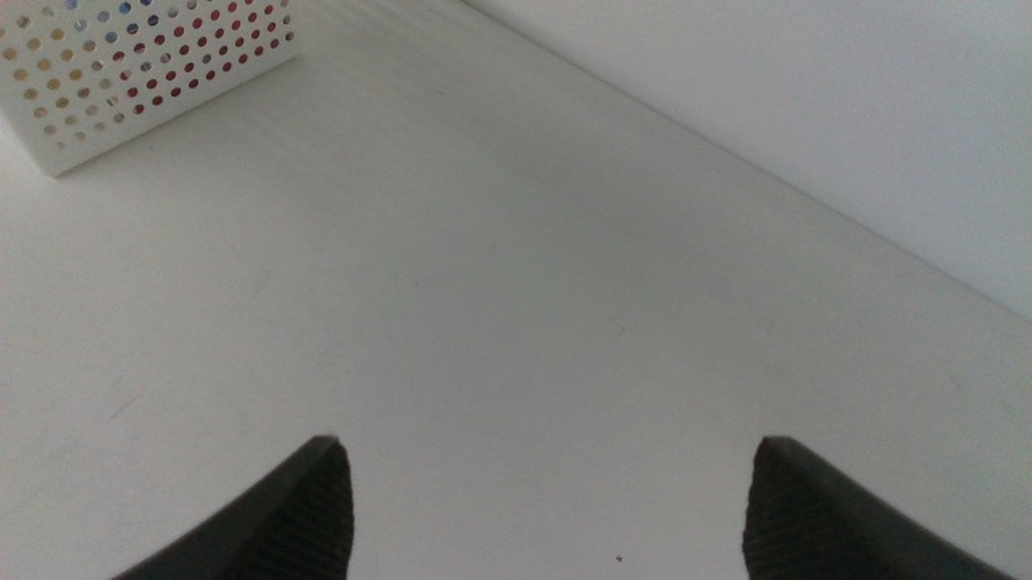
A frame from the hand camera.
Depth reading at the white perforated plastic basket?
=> 498 millimetres
